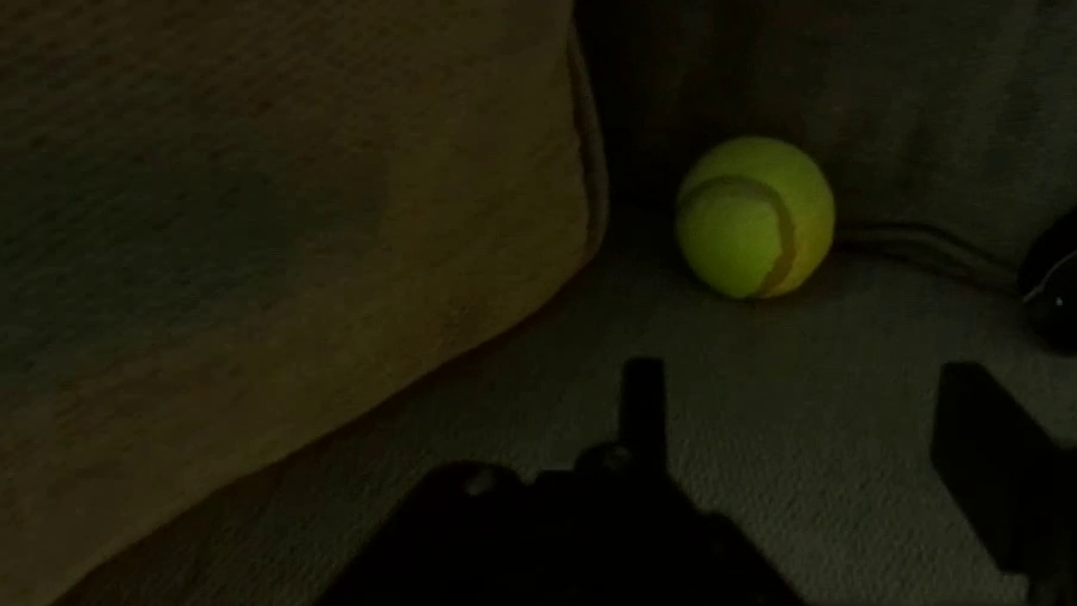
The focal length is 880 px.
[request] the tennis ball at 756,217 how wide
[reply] Roughly 2.4 inches.
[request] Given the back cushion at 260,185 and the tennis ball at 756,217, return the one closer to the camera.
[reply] Pretty sure it's the back cushion.
